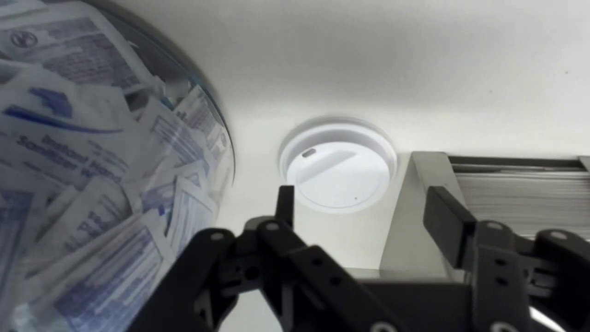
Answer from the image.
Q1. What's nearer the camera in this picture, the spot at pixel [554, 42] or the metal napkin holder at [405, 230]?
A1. The spot at pixel [554, 42].

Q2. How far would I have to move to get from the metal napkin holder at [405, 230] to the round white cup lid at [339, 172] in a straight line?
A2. Around 0.068 m.

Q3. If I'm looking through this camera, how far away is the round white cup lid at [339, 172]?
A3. Around 0.258 m.

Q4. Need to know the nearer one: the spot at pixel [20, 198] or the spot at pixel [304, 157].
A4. The spot at pixel [20, 198].

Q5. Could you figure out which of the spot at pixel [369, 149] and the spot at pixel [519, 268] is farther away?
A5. The spot at pixel [369, 149].

